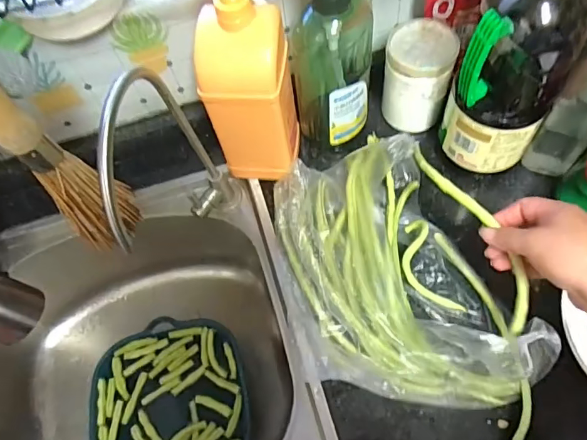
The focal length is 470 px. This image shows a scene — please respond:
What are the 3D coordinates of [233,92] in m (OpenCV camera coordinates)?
(-0.063, -0.135, 0.494)

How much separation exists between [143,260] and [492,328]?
543mm

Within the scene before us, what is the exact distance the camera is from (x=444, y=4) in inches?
22.17

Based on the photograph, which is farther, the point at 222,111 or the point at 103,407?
the point at 103,407

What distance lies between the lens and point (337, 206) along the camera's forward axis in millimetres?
589

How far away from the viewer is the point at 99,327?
2.564ft

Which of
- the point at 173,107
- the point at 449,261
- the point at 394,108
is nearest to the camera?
the point at 173,107

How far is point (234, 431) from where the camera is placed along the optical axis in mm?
616

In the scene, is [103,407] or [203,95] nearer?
[203,95]

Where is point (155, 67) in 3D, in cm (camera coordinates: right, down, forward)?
(-16.7, -18.5, 56.9)

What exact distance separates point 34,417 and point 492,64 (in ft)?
2.509

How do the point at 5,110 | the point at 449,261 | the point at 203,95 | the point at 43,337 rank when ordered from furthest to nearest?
the point at 43,337
the point at 449,261
the point at 203,95
the point at 5,110

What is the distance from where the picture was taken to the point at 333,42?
0.510 meters

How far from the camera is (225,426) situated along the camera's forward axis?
2.041 feet

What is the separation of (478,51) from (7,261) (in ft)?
2.057

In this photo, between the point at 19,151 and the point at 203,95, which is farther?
the point at 203,95

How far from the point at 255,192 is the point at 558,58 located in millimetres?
374

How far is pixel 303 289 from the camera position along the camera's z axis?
0.536m

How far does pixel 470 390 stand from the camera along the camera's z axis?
46.2 centimetres

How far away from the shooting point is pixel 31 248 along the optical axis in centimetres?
66.5

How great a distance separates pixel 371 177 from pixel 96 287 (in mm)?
493

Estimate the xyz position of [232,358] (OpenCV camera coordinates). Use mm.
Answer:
(-84, 191, 656)

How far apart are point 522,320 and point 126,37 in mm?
504
